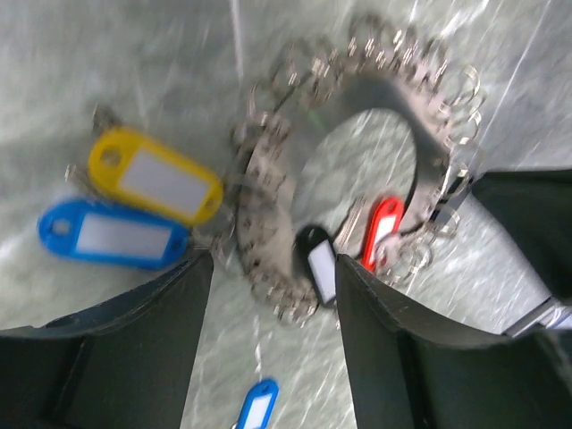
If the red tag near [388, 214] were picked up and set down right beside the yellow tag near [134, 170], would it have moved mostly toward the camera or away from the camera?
Toward the camera.

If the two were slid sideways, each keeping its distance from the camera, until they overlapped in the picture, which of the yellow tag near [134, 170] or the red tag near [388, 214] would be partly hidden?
The red tag.

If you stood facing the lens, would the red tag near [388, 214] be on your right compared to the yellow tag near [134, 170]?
No.

